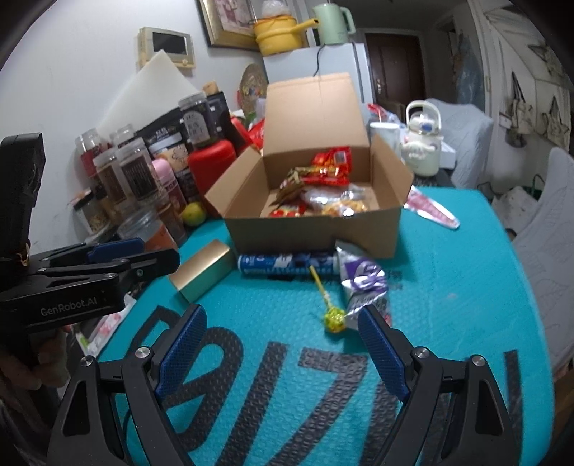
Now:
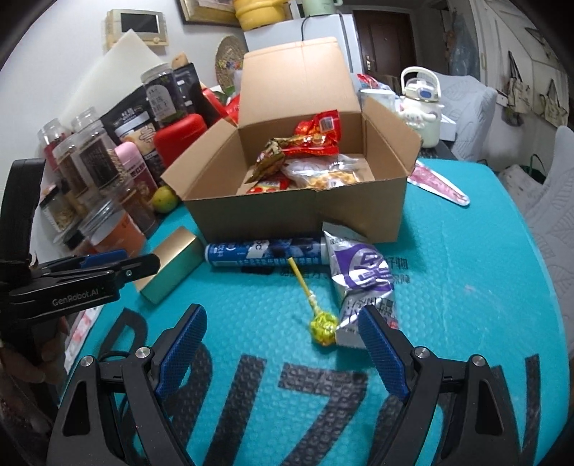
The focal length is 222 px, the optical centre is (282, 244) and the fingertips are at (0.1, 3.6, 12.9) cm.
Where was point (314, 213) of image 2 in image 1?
[329, 234]
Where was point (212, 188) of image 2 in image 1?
[243, 208]
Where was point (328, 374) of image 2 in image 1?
[337, 356]
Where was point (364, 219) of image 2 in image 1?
[367, 239]
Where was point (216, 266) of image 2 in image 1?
[246, 273]
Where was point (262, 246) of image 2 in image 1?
[286, 258]
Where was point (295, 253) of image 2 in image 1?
[313, 264]
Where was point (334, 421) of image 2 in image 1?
[341, 393]
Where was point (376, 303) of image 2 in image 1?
[374, 301]
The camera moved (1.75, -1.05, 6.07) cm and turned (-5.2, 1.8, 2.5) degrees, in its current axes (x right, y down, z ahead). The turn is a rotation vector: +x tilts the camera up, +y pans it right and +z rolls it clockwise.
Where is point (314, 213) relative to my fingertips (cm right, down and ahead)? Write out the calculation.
Match in image 1: (329, 234)
Lens distortion: small
Corrected for the turn = (329, 234) rotated by (5.2, -1.8, -2.5) degrees = (321, 212)
Shift in x = 321 - 314 = 7 px, too small to triangulate
Depth ≈ 20.6 cm
Right of the camera ≈ 3.1 cm
Down from the camera ≈ -3.0 cm
From the fingertips = (right, down, depth) - fingertips = (3.1, -3.0, 20.6) - (0.1, 3.6, 12.9) = (3.0, -6.6, 7.7) cm
Between the fingers? no
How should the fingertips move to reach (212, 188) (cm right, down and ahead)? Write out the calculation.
Match in image 1: (243, 208)
Lens distortion: too large to triangulate
Depth ≈ 28.6 cm
Right of the camera ≈ -9.6 cm
Down from the camera ≈ -7.7 cm
From the fingertips = (right, down, depth) - fingertips = (-9.6, -7.7, 28.6) - (0.1, 3.6, 12.9) = (-9.7, -11.3, 15.7) cm
Between the fingers? no
